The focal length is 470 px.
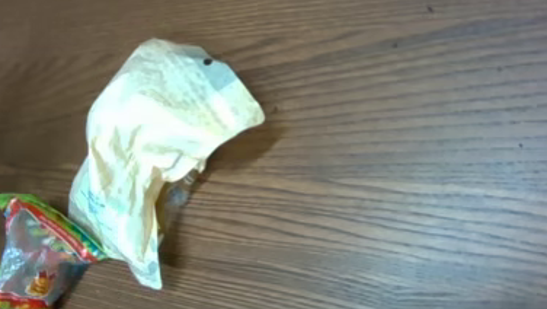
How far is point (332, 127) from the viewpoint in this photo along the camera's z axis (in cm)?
37.5

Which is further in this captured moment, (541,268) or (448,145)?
(448,145)

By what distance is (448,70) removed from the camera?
35.0 cm

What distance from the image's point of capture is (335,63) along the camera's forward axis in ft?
1.267

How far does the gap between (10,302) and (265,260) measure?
0.746 ft

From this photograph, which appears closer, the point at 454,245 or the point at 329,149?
the point at 454,245

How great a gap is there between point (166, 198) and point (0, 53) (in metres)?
0.330

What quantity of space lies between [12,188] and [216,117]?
0.294 m

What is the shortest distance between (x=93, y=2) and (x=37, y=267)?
0.949 ft

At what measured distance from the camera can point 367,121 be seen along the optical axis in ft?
1.196

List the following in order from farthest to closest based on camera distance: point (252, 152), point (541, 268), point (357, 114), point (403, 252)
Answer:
point (252, 152), point (357, 114), point (403, 252), point (541, 268)

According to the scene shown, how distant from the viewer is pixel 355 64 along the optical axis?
0.379 meters

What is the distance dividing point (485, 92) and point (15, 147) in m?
0.474

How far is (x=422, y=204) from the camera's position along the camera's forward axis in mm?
335

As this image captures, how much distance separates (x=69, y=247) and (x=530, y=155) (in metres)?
0.370

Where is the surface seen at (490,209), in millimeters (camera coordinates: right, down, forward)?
(145, 37, 317)

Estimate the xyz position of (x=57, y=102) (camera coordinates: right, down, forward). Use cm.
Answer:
(-23.5, -5.6, 50.6)

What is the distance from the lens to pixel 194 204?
0.408m

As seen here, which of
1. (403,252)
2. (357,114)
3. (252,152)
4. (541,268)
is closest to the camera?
(541,268)

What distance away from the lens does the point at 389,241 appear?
1.110ft

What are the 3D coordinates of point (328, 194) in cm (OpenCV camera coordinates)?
(4.2, 3.1, 36.3)

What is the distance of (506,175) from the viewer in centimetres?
31.8

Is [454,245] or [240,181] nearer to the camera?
[454,245]
